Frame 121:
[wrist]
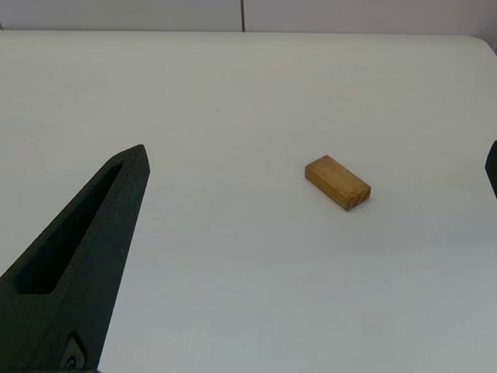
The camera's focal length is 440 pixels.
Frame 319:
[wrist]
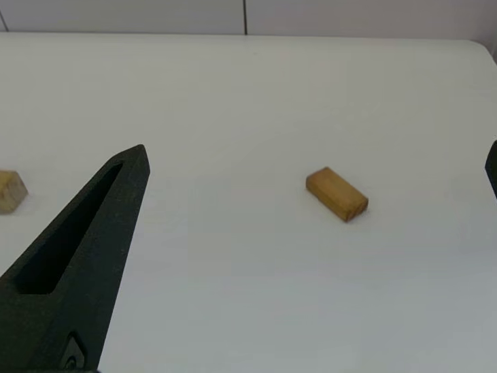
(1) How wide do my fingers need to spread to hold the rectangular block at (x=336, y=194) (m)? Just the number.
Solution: 0.032
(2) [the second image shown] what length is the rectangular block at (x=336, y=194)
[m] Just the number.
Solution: 0.062
